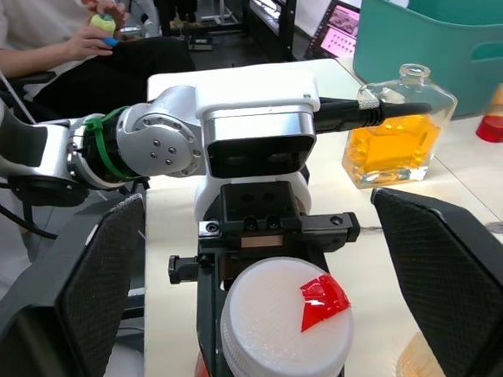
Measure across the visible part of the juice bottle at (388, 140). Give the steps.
True size ≈ 14.6 cm
Edge pixels: (368, 187), (422, 66)
Size in the image = sqrt((422 - 368)^2 + (187 - 66)^2) = 133 px
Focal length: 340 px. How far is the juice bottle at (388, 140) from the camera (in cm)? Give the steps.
Distance = focal length * true size / size in the image = 340 * 14.6 / 133 = 37.3 cm
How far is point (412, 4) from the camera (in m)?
0.63
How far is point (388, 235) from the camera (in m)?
0.10
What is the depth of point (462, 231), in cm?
6.9
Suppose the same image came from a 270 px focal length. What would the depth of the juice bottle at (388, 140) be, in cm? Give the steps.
Distance = focal length * true size / size in the image = 270 * 14.6 / 133 = 29.6 cm
